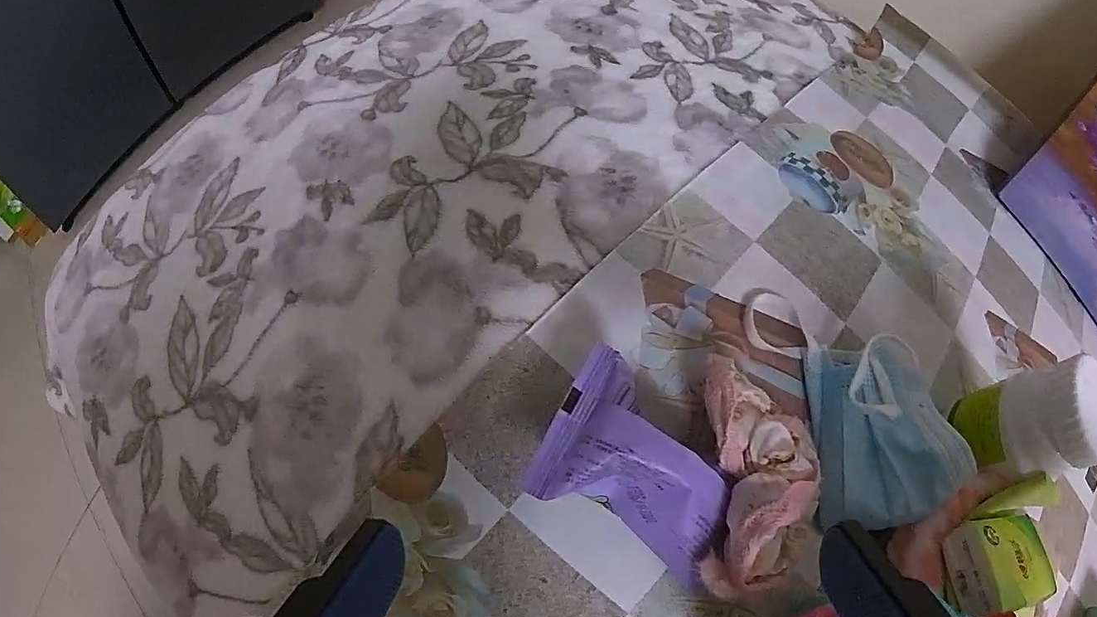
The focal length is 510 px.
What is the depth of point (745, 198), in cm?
26.8
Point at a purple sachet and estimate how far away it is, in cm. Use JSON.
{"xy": [599, 453], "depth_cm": 17.4}
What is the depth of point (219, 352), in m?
0.203
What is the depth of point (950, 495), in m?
0.188
